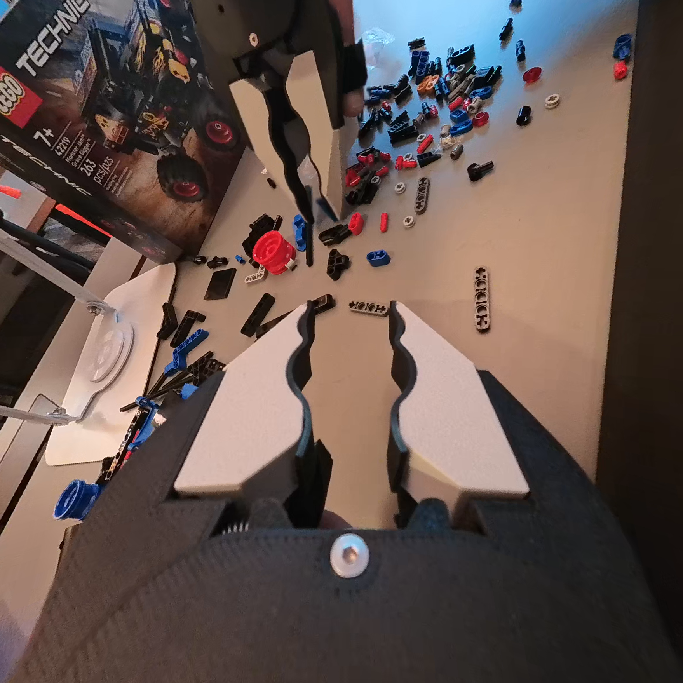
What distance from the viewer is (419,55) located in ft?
0.873

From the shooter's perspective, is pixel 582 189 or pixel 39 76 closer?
pixel 582 189

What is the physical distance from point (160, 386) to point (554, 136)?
1.192 ft

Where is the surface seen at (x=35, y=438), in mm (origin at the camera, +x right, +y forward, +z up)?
(-379, 405, -119)

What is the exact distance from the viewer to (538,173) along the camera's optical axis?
180 mm

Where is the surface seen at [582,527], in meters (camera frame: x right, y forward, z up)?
(0.043, 0.055, -0.033)

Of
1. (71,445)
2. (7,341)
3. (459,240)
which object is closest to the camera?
(459,240)

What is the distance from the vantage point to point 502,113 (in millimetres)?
210

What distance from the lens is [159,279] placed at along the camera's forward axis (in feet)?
1.259

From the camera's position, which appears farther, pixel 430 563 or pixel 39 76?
pixel 39 76

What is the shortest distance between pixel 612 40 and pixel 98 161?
0.389 meters

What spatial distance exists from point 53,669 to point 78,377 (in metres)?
0.448

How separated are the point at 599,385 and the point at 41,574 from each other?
450mm

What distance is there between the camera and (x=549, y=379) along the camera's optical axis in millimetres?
141

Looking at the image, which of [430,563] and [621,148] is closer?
[430,563]

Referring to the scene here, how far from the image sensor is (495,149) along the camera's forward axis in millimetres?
203

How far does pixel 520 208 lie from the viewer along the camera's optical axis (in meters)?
0.179

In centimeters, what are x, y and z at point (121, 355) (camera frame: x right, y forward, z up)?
(-23.8, 34.9, -1.5)

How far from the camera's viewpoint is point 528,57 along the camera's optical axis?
21.7 centimetres

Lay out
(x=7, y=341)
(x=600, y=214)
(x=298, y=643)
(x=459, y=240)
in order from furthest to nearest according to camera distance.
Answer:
(x=7, y=341) > (x=459, y=240) > (x=600, y=214) > (x=298, y=643)

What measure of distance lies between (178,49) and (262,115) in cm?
20.8

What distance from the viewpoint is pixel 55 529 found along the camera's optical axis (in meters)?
0.305

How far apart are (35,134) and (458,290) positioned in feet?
1.079
